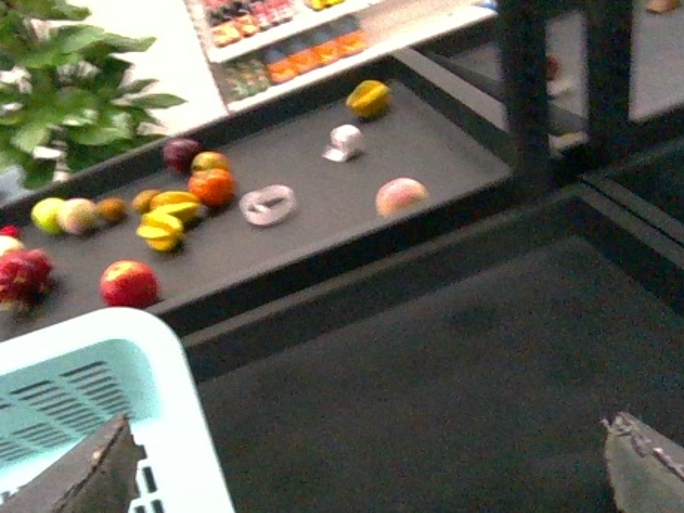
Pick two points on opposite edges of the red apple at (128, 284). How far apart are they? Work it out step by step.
Physical size: about 9.1 cm
Opposite edges: (100, 284), (156, 284)
Size in pixels = 156 - 100 = 56 px
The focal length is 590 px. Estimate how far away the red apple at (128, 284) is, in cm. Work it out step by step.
Depth = focal length * physical size / size in pixels = 590 * 9.1 / 56 = 95.9 cm
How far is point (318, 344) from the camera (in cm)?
81.0
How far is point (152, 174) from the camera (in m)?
1.44
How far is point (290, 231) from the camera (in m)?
1.06
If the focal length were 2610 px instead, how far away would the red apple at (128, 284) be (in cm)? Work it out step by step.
Depth = focal length * physical size / size in pixels = 2610 * 9.1 / 56 = 424.1 cm
